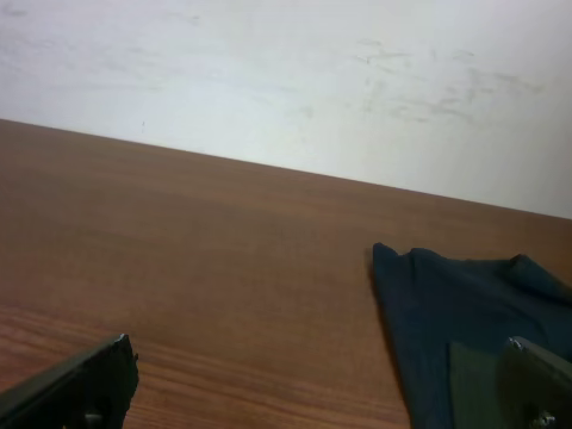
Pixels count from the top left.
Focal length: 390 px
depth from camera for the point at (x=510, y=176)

Approximately 58.6 centimeters

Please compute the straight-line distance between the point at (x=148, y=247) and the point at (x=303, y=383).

Approximately 23.0 centimeters

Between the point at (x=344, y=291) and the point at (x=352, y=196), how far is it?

Approximately 22.7 centimeters

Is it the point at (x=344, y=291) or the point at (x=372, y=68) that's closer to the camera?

The point at (x=344, y=291)

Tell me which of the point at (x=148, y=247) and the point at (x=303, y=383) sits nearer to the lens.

The point at (x=303, y=383)

